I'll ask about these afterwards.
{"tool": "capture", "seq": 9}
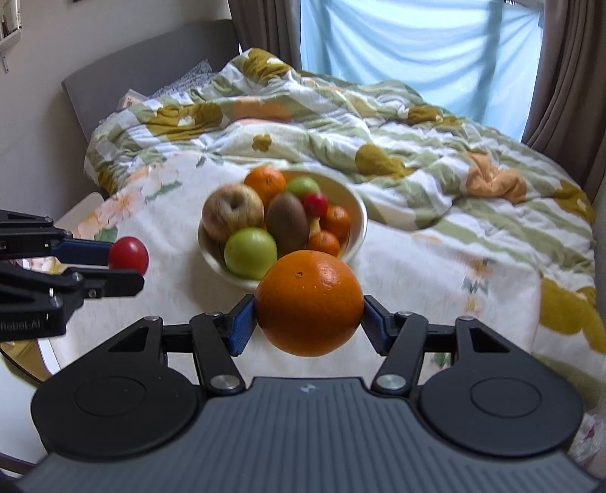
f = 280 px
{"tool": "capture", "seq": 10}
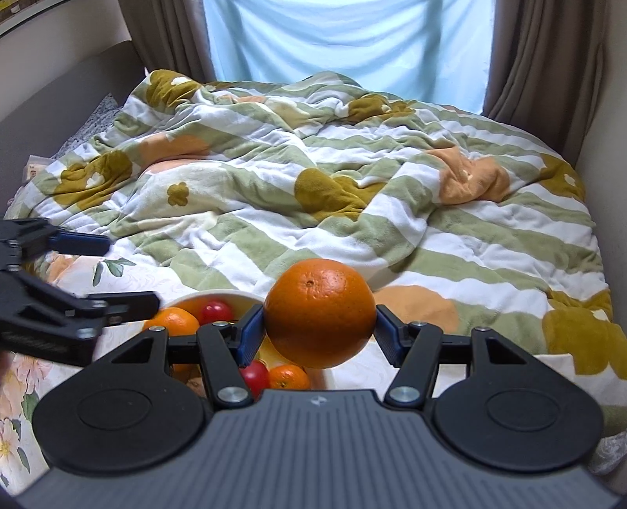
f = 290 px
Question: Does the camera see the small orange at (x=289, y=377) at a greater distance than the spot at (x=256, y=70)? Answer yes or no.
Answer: No

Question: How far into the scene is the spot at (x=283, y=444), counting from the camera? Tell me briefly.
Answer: Maybe 4.3 cm.

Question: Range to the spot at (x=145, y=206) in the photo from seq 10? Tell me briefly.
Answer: Its depth is about 63.5 cm.

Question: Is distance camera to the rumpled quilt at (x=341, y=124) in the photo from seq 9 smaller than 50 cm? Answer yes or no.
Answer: No

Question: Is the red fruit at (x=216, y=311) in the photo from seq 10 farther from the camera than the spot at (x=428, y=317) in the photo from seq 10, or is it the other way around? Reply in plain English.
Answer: Looks like the spot at (x=428, y=317) in the photo from seq 10.

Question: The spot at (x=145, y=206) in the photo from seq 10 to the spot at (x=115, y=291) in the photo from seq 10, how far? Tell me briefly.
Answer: About 41.0 cm.

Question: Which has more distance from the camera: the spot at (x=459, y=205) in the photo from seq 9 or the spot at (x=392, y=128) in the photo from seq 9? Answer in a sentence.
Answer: The spot at (x=392, y=128) in the photo from seq 9 is the farther one.

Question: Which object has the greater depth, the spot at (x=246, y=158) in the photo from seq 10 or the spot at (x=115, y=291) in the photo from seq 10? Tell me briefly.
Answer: That's the spot at (x=246, y=158) in the photo from seq 10.

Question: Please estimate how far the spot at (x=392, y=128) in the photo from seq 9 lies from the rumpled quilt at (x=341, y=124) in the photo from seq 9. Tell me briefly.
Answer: Around 20.9 cm, point to point.

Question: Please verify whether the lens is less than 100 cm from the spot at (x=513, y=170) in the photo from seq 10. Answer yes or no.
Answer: Yes

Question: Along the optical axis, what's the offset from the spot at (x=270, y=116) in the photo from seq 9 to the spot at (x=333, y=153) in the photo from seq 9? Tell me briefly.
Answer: I'd say -18.1 cm.

